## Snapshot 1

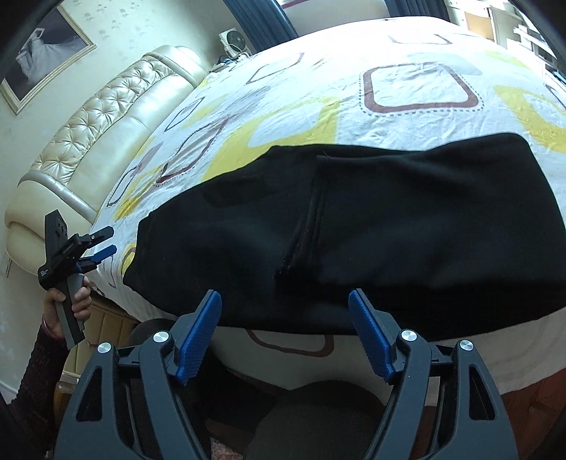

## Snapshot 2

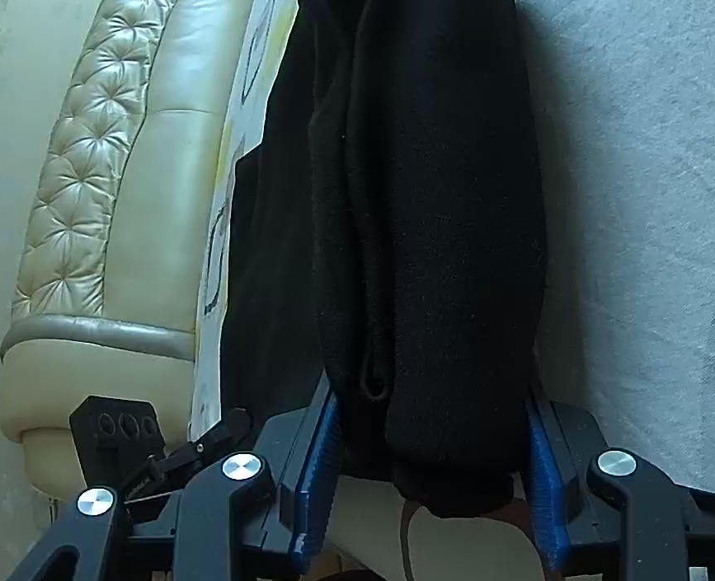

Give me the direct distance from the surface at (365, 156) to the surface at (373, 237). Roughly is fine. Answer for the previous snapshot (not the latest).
4 inches.
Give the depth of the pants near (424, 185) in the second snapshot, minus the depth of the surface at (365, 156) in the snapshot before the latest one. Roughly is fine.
-4 inches.
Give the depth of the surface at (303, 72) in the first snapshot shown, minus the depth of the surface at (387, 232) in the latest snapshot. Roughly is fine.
15 inches.
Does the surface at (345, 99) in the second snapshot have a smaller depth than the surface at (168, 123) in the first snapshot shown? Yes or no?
Yes.
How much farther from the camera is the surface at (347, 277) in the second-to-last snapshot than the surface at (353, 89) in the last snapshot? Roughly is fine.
2 inches.
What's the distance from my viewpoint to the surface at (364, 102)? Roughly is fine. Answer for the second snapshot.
4 inches.
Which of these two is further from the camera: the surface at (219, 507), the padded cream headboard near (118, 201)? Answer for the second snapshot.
The padded cream headboard near (118, 201).
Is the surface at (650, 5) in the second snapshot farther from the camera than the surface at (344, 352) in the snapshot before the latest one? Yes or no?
No.
